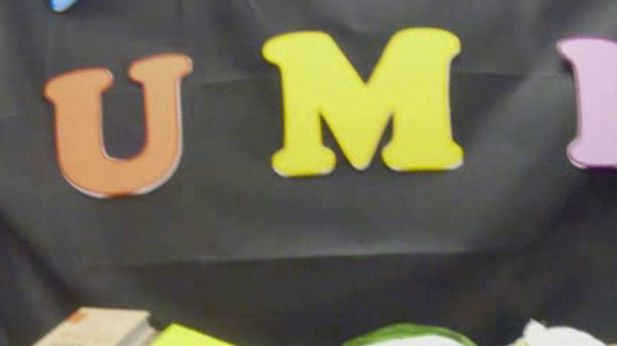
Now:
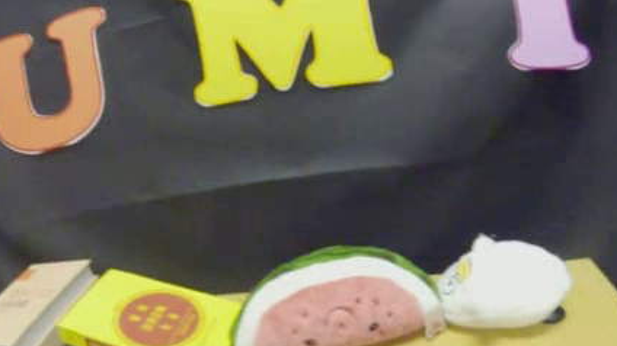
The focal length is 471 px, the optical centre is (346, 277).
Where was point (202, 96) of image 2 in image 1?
[280, 164]
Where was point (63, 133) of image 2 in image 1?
[133, 179]
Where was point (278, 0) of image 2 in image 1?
[365, 77]
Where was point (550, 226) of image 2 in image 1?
[589, 315]
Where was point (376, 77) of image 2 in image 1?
[446, 165]
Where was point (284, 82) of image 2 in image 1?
[361, 160]
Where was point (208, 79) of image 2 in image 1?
[288, 147]
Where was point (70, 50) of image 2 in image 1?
[151, 95]
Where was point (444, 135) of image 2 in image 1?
[504, 224]
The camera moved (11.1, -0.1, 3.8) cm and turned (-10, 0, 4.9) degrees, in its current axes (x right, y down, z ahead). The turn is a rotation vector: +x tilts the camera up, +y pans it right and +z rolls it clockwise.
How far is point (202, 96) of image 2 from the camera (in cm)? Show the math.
Same point in image 1: (280, 164)
Lens distortion: too large to triangulate
Depth by eye ≈ 74.8 cm
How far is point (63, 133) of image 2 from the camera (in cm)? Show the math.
Same point in image 1: (133, 179)
Lens distortion: too large to triangulate
Depth by eye ≈ 76.6 cm
